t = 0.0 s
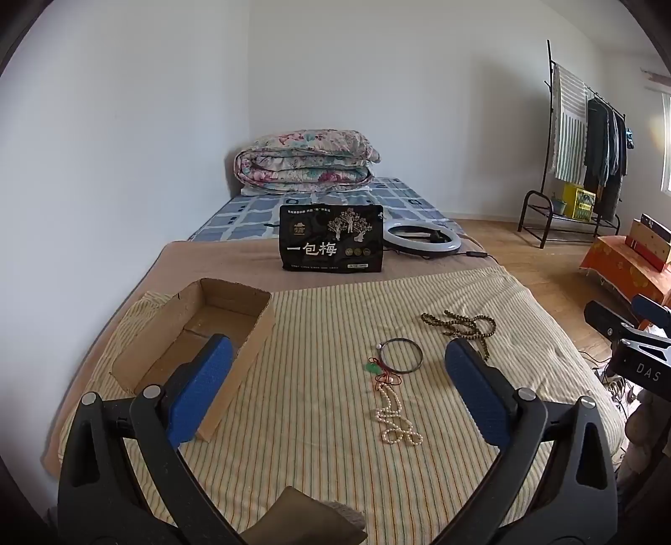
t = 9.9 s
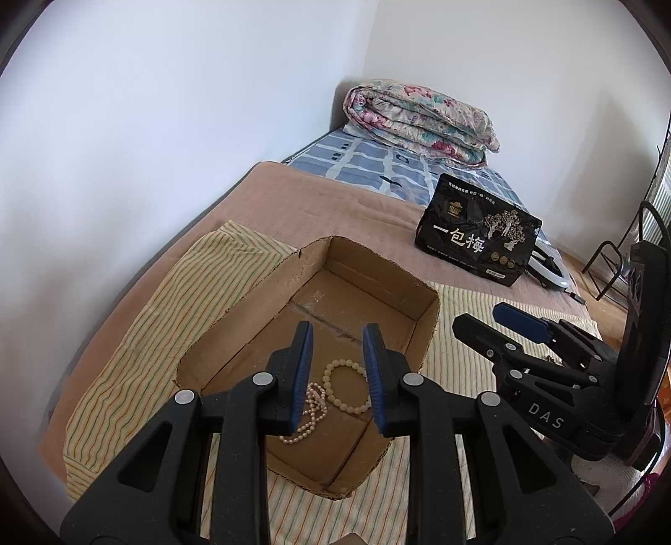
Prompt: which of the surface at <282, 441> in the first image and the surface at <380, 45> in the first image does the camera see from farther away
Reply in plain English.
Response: Farther: the surface at <380, 45> in the first image

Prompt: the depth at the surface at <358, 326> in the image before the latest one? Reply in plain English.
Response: Maybe 0.436 m.

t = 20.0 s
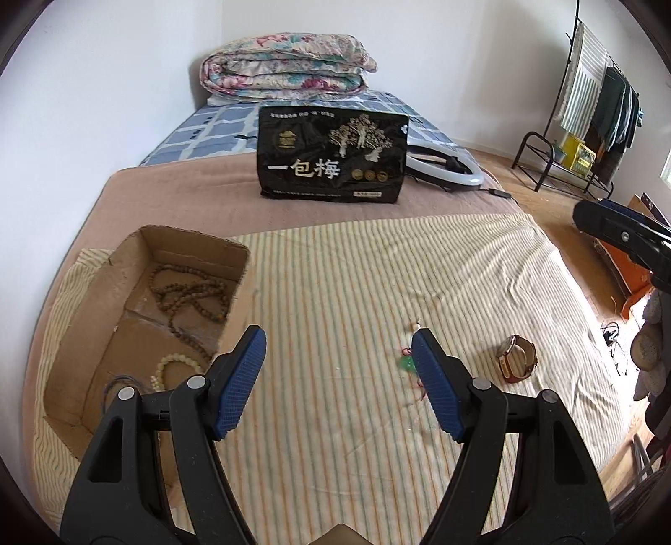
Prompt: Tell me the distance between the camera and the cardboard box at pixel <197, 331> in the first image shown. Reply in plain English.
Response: Somewhere near 0.396 m.

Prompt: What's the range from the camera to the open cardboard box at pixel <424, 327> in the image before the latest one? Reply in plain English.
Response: The open cardboard box at pixel <424, 327> in the image before the latest one sits about 0.287 m away.

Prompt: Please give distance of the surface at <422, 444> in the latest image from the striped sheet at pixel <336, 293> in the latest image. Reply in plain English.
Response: Just about 0.188 m.

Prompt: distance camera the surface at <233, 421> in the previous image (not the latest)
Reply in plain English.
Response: I'd estimate 0.052 m.

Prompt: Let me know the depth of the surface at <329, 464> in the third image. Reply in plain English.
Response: About 0.172 m.

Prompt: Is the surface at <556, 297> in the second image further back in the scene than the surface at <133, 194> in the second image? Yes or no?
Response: yes

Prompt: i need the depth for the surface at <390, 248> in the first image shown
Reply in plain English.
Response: About 0.703 m from the camera.

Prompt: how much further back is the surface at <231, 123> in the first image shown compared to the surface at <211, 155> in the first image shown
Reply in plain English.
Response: The surface at <231, 123> in the first image shown is farther by 0.188 m.

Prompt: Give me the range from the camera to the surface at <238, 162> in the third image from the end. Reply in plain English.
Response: Its depth is about 1.147 m.

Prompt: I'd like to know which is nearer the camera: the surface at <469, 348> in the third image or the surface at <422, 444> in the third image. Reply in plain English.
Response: It looks like the surface at <422, 444> in the third image is nearer.

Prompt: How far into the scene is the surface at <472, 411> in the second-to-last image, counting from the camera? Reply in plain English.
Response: Looks like 0.060 m.

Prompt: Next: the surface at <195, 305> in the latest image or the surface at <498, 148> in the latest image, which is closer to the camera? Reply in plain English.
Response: The surface at <195, 305> in the latest image is the nearer one.

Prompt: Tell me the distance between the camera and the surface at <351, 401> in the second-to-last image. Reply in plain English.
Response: It's about 0.238 m away.

